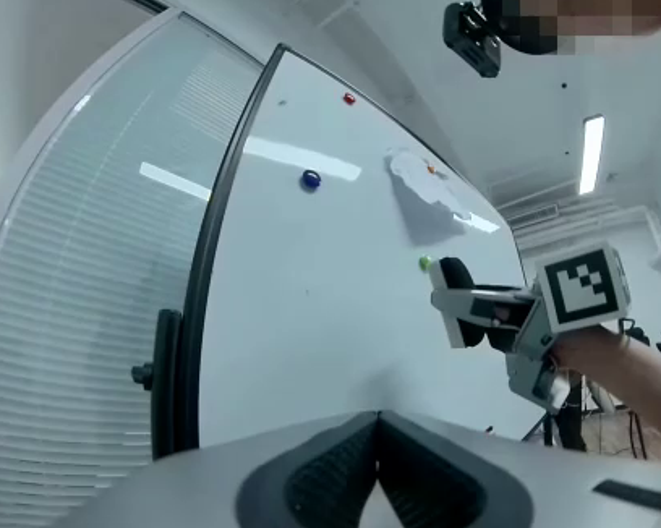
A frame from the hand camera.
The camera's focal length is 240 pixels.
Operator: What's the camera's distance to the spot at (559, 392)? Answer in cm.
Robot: It's about 14.5 centimetres away.
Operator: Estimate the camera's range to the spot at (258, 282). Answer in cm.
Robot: I'd say 26.9 centimetres.
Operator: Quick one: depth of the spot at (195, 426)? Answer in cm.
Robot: 18.2 centimetres, roughly.
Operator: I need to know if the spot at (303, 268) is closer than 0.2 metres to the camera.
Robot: Nope
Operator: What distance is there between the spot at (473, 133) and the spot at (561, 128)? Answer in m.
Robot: Best guess: 1.251 metres.
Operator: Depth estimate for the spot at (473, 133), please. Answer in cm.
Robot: 277.8 centimetres from the camera.
